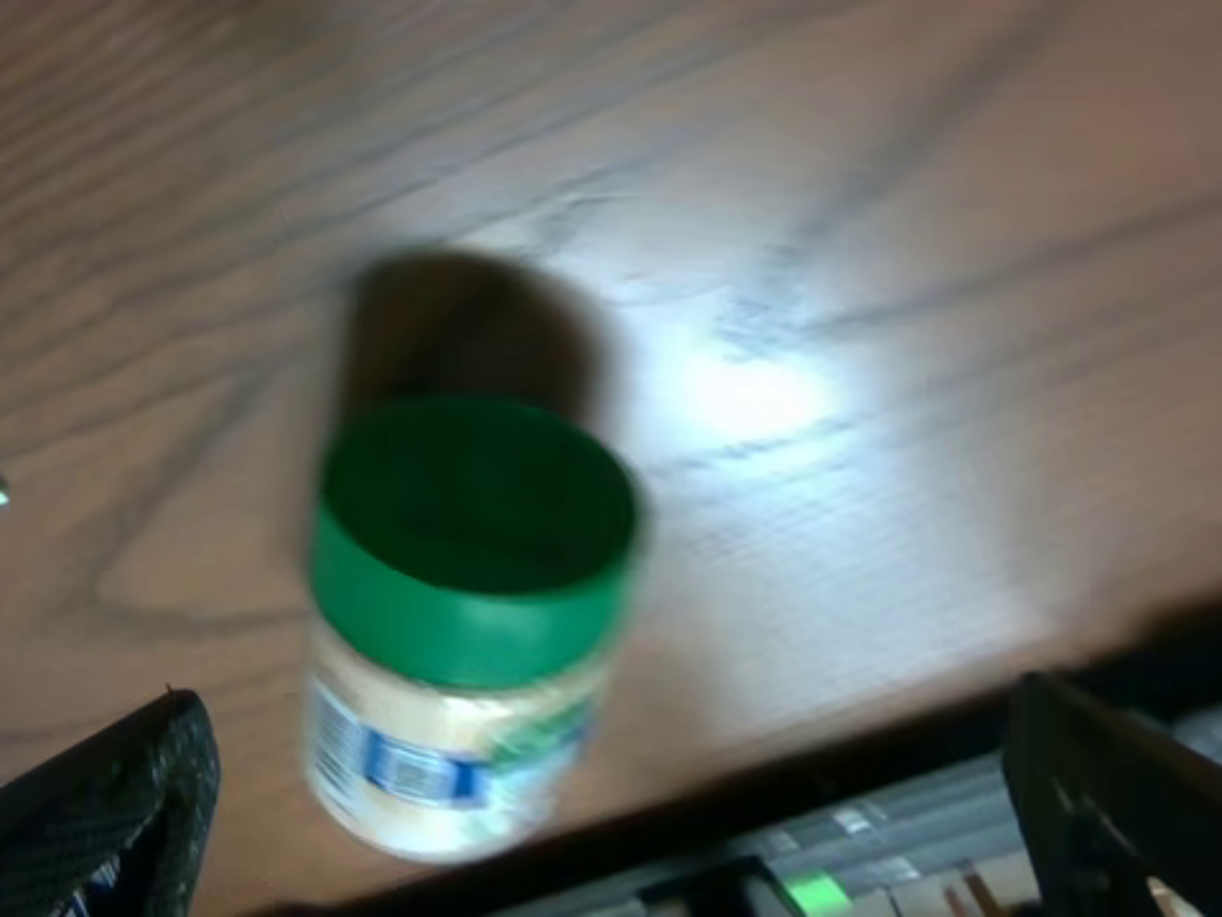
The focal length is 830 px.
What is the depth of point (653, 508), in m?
0.21
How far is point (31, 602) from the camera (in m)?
0.22
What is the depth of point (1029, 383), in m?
0.20
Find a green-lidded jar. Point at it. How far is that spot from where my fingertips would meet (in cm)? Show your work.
Where the fingertips would meet: at (591, 758), depth ≈ 9.5 cm
Green-lidded jar: at (479, 508), depth ≈ 15.0 cm
Ahead = object depth - fingertip depth = 15.0 - 9.5 = 5.5 cm
Right of the fingertips ≈ -2.0 cm
Down from the fingertips ≈ -2.5 cm
Total distance = sqrt(ahead^2 + right^2 + down^2) = sqrt(5.5^2 + (-2.0)^2 + (-2.5)^2) = 6.4 cm
